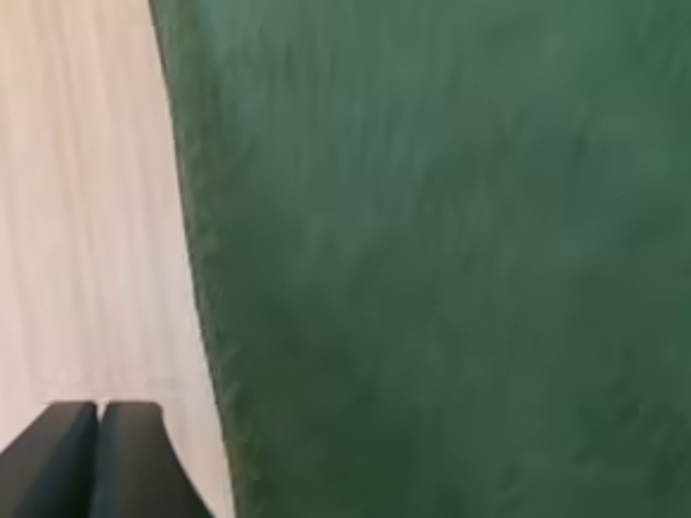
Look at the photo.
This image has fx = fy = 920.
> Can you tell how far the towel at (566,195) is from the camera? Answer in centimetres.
15.2
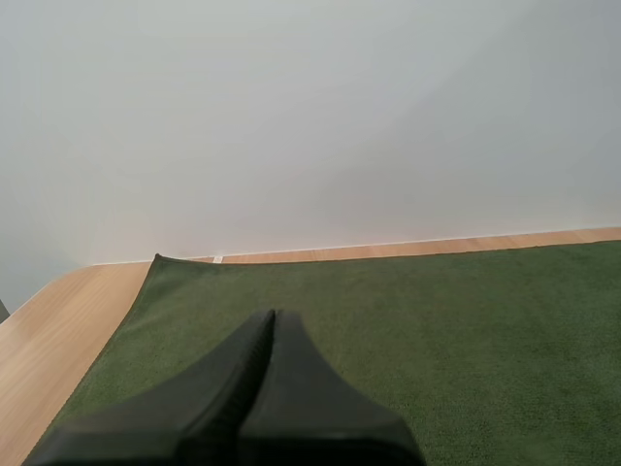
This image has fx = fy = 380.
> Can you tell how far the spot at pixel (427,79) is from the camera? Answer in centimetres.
40.8
